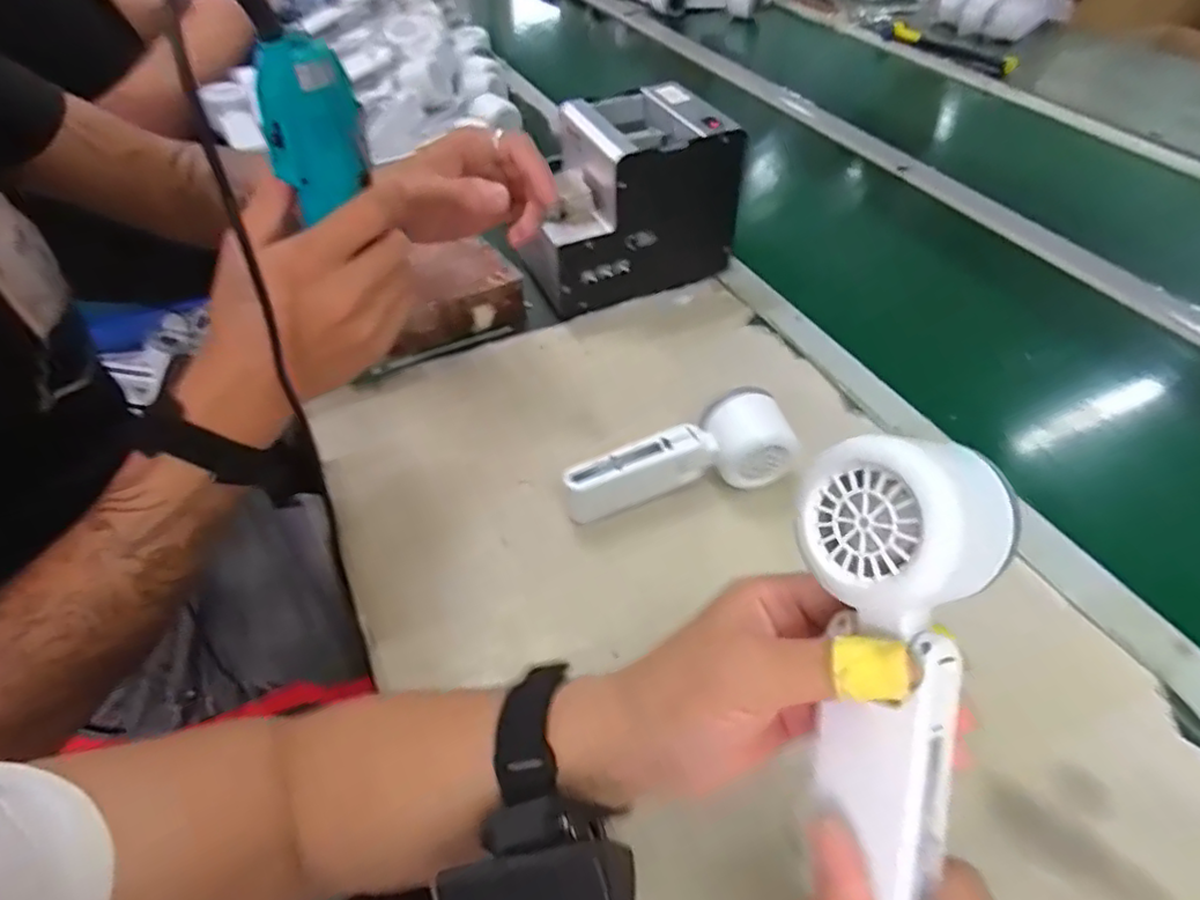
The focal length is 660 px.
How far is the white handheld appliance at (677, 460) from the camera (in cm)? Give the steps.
Opposite edges: (572, 521), (786, 418)
Physical size ~ 17.0 cm
Size in pixels = sqrt((786 - 572)**2 + (521 - 418)**2) = 237 px
Distance = focal length * physical size / size in pixels = 660 * 17.0 / 237 = 47.3 cm
